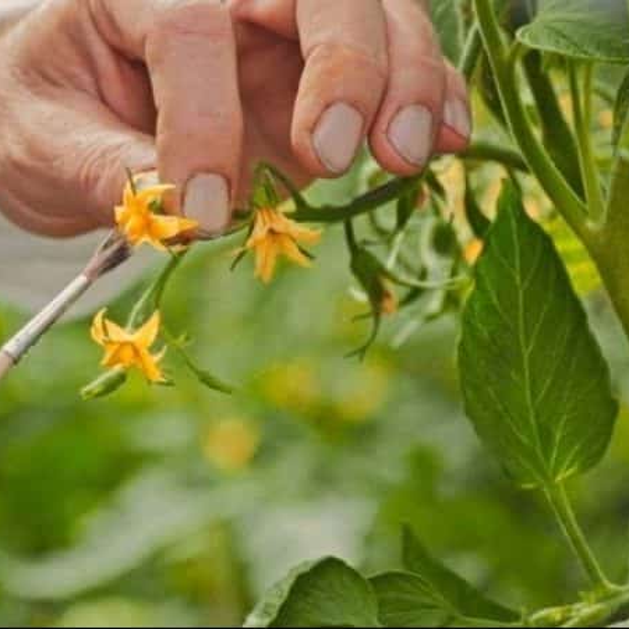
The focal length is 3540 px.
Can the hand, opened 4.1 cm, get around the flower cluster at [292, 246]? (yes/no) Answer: no
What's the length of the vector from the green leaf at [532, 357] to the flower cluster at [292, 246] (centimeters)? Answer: 7.4
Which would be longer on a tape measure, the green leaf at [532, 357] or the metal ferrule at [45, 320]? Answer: green leaf
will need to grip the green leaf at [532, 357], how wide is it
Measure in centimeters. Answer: 3.4
